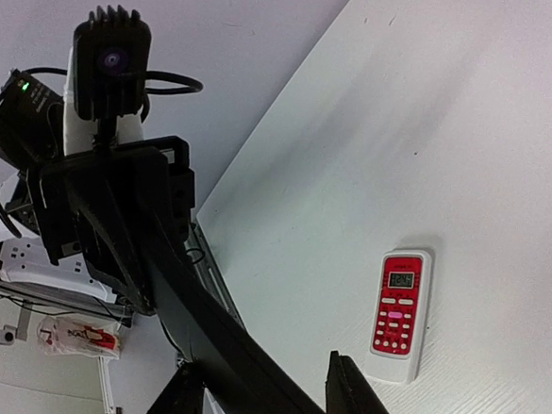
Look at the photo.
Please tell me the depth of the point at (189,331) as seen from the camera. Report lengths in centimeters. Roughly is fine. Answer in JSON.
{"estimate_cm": 9}
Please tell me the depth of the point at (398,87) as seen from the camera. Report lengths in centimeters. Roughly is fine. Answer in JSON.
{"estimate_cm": 40}
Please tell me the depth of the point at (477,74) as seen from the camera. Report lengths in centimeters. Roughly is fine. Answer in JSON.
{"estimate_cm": 32}
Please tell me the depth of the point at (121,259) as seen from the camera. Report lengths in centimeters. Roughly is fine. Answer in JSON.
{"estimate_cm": 12}
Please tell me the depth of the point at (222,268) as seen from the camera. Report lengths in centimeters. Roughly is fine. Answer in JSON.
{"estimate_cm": 55}
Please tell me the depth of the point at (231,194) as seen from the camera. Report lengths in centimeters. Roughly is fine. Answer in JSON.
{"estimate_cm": 61}
